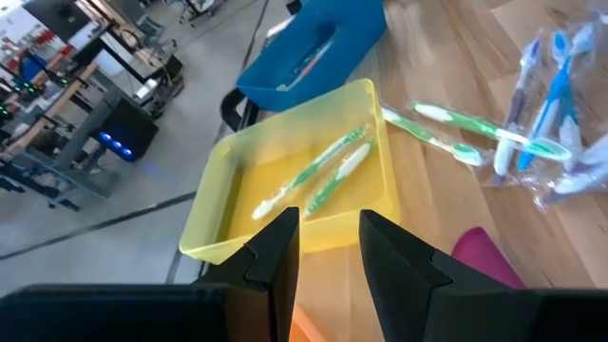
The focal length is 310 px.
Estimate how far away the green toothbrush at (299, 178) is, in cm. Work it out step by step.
Actual size ≈ 19.5 cm
Endpoints: (253, 217), (366, 124)
Size in the image = √((366 - 253)² + (217 - 124)²) = 146 px
Depth = focal length · actual size / size in the image = 310 · 19.5 / 146 = 41.4 cm
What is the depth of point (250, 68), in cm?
58.2
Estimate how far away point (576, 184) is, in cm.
23.2
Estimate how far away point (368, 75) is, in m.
0.487
